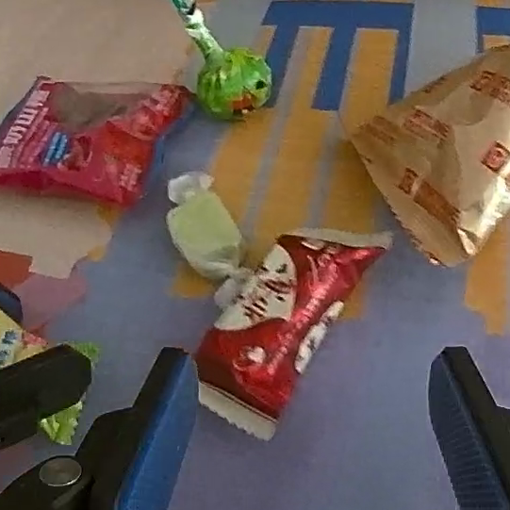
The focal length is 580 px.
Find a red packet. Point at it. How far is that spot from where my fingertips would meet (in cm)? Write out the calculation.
Where the fingertips would meet: at (317, 364), depth ≈ 12.9 cm
Red packet: at (265, 336), depth ≈ 13.7 cm
Ahead = object depth - fingertip depth = 13.7 - 12.9 = 0.8 cm
Right of the fingertips ≈ -1.2 cm
Down from the fingertips ≈ -0.5 cm
Total distance = sqrt(ahead^2 + right^2 + down^2) = sqrt(0.8^2 + (-1.2)^2 + (-0.5)^2) = 1.5 cm
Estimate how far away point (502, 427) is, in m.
0.087
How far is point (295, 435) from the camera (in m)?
0.140
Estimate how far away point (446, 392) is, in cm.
10.6
